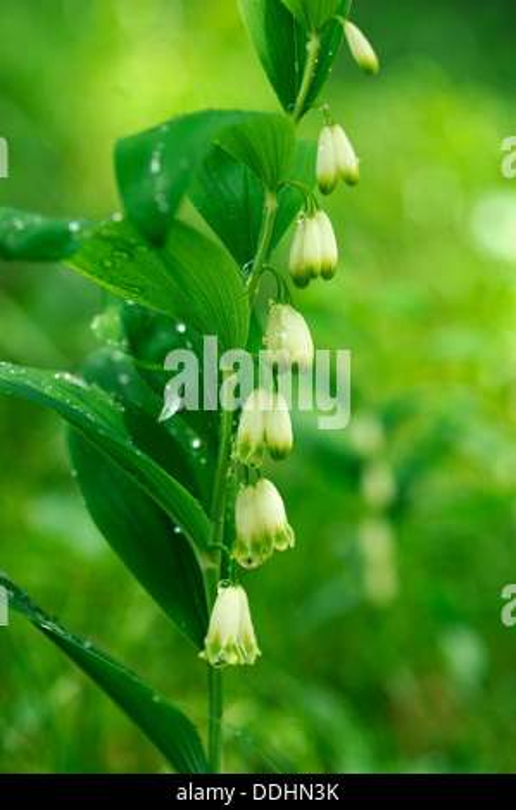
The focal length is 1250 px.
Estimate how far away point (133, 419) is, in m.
0.30
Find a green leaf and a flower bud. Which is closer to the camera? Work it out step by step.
Green leaf: pixel (142, 538), depth: about 31.3 cm
Flower bud: pixel (249, 531), depth: about 27.6 cm
Comparison: 27.6 < 31.3
Closer: flower bud
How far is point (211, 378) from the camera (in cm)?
29.2
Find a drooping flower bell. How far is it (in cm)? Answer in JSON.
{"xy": [259, 524], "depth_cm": 27.6}
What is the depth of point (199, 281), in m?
0.26
